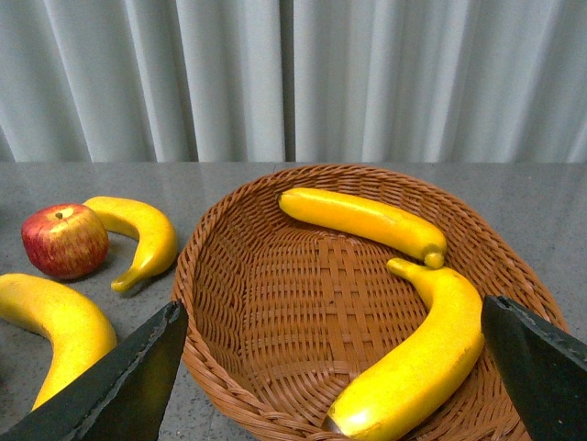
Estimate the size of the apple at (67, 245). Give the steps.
True size: about 7.6 cm
Edges: (54, 204), (78, 277)
Size in pixels = sqrt((78 - 54)^2 + (277 - 204)^2) = 77 px
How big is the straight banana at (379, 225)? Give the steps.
True size: about 17.6 cm
Edges: (285, 191), (446, 249)
Size in pixels = sqrt((446 - 285)^2 + (249 - 191)^2) = 171 px
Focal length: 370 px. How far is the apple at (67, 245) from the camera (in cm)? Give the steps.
Distance = focal length * true size / size in pixels = 370 * 7.6 / 77 = 36.5 cm
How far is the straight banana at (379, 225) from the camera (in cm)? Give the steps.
Distance = focal length * true size / size in pixels = 370 * 17.6 / 171 = 38.1 cm
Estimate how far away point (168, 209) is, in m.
0.493
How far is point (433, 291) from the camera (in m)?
0.289
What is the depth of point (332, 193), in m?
0.400
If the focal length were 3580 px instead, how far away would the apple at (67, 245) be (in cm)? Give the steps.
Distance = focal length * true size / size in pixels = 3580 * 7.6 / 77 = 353.4 cm
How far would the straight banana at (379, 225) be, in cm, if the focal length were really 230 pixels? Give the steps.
Distance = focal length * true size / size in pixels = 230 * 17.6 / 171 = 23.7 cm
